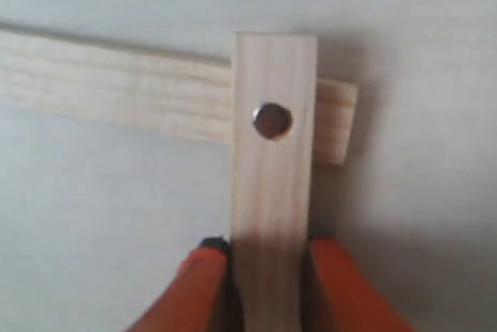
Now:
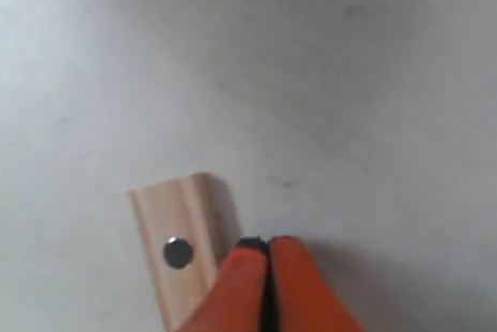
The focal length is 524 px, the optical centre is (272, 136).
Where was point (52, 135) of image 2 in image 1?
out of view
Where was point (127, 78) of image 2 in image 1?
out of view
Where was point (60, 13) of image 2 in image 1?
out of view
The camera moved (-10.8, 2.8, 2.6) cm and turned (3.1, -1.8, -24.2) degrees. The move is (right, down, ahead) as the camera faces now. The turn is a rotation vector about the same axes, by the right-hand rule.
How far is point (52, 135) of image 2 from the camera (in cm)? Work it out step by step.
Same point in image 1: out of view, so can't triangulate
Estimated depth: about 13.6 cm
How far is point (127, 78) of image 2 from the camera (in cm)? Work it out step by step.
Same point in image 1: out of view, so can't triangulate
Estimated depth: about 13.0 cm
